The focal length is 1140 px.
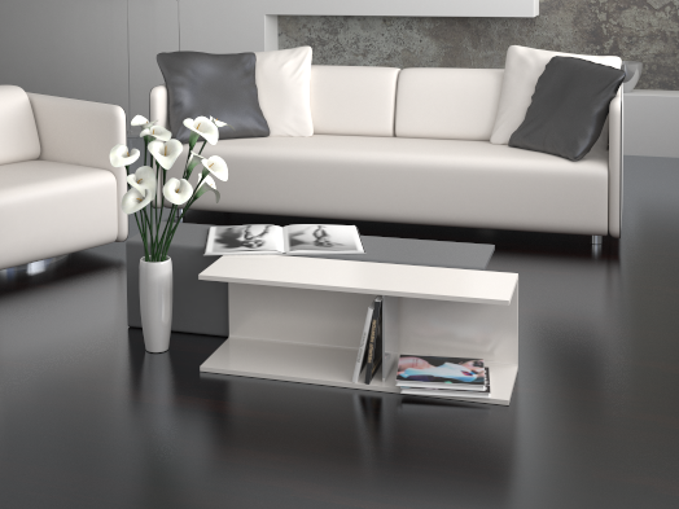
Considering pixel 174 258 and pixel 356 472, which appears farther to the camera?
pixel 174 258

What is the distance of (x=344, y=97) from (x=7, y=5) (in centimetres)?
371

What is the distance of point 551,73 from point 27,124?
2498mm

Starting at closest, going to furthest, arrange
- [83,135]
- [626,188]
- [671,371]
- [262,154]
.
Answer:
[671,371], [83,135], [262,154], [626,188]

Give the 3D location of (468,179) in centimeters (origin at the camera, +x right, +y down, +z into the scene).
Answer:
(58, -34, 527)

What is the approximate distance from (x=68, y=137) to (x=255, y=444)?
7.82ft

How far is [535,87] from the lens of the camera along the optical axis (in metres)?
5.56

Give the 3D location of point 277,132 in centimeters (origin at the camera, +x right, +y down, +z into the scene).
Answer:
(-31, -62, 587)

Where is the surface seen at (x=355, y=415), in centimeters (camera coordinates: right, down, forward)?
(4, 45, 347)

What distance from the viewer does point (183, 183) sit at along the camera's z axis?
3593mm

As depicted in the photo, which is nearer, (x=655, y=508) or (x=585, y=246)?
(x=655, y=508)

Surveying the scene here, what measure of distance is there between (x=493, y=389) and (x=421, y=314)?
1.17ft

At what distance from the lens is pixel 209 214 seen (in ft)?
19.1

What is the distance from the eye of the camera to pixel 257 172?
18.1 ft

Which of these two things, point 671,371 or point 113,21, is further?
point 113,21

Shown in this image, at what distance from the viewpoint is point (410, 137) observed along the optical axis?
232 inches

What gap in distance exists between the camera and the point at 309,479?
308cm

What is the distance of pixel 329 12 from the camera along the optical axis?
771 cm

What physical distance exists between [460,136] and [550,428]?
103 inches

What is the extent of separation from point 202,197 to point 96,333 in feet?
5.27

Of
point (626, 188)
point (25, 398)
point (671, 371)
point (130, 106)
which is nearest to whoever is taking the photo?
point (25, 398)

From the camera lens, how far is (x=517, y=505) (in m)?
2.97

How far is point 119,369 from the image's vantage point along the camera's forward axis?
378cm
